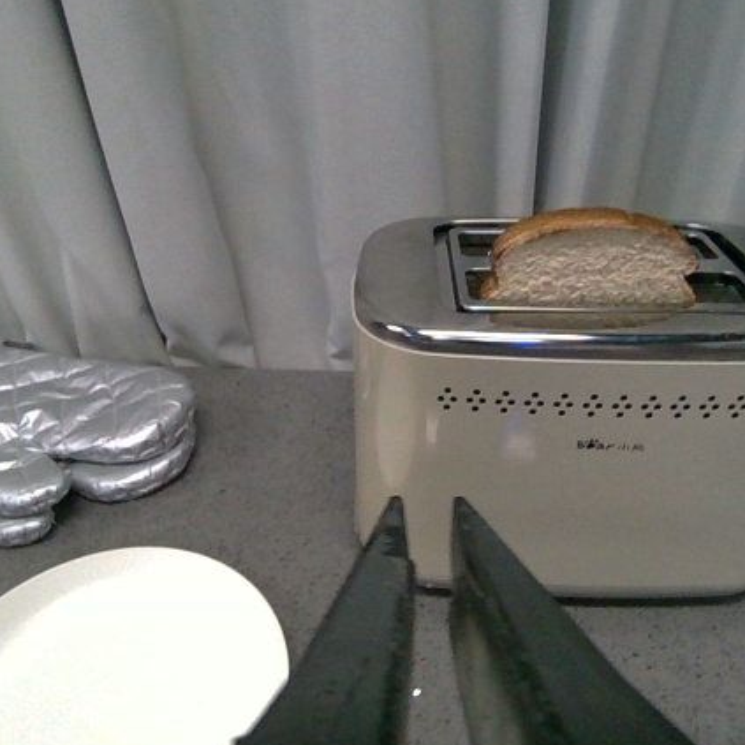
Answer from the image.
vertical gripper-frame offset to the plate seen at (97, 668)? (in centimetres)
down 26.6
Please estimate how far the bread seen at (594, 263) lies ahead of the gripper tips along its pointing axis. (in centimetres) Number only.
23.3
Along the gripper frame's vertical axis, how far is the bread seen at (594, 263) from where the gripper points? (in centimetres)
down 5.8
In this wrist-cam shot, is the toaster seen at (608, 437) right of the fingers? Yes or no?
yes
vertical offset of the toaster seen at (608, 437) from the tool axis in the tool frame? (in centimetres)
down 13.4
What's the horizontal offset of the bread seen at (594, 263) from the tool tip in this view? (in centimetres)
right 10.5
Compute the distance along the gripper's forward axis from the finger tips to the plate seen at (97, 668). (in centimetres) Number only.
16.6
